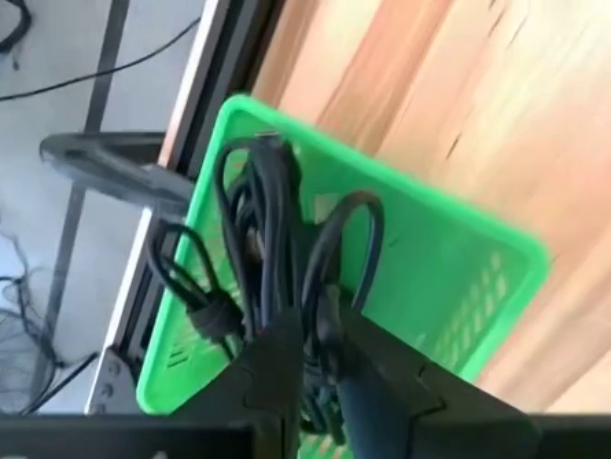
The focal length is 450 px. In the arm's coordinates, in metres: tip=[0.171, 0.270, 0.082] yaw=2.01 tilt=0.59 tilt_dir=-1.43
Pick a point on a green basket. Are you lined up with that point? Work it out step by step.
Green basket: at (463, 265)
Going straight down, the gripper lands at: (422, 262)
Gap right in the picture ~ 0.017 m
Gap up in the picture ~ 0.000 m
Picture right, in the arm's axes = (cos(yaw), sin(yaw)) = (cos(2.01), sin(2.01)) = (-0.425, 0.905)
Picture up, in the arm's axes = (-sin(yaw), cos(yaw)) = (-0.905, -0.425)
Move = gap right * picture right + gap up * picture up = 0.017 * (-0.425, 0.905) + 0.000 * (-0.905, -0.425) = (-0.007, 0.015) m
New position = tip + move = (0.171, 0.270) + (-0.007, 0.015) = (0.164, 0.285) m
Length of the move = sqrt((-0.007)**2 + 0.015**2) = 0.017 m
Lined up (within 0.02 m)? 0.017 < 0.02, so yes
